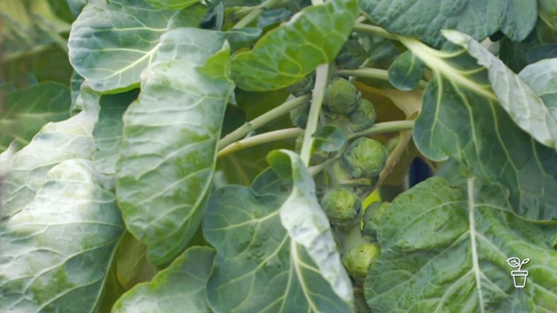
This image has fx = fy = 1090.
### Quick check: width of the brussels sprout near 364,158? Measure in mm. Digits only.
33

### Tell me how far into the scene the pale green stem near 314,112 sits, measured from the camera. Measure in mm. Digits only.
769

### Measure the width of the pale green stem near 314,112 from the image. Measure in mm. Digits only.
8

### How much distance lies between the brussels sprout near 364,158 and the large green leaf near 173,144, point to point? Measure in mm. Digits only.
149

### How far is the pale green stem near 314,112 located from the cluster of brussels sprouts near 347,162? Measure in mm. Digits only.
44

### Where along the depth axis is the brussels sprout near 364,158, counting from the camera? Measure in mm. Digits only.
772

